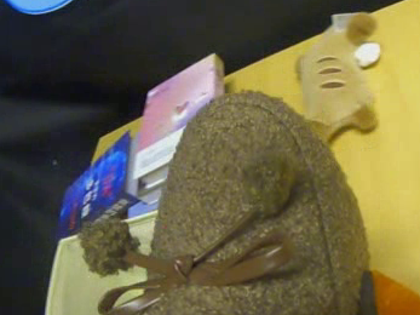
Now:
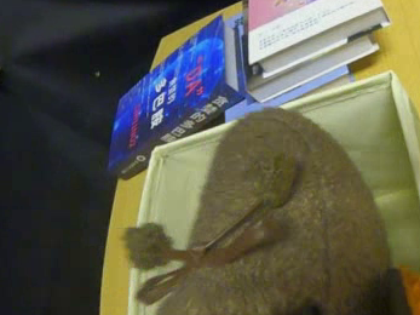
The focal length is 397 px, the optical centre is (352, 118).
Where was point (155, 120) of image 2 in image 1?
[84, 212]
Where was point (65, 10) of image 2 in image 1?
[22, 110]
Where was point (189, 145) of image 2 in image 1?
[74, 245]
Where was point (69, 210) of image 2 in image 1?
[37, 275]
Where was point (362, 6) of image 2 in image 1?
hidden
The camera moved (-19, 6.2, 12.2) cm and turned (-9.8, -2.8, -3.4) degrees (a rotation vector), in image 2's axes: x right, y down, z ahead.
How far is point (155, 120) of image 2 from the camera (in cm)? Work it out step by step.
Match in image 1: (84, 212)
Lens distortion: too large to triangulate
Depth ≈ 51.6 cm
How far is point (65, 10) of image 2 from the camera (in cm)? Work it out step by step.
Match in image 1: (22, 110)
Lens distortion: too large to triangulate
Depth ≈ 67.0 cm
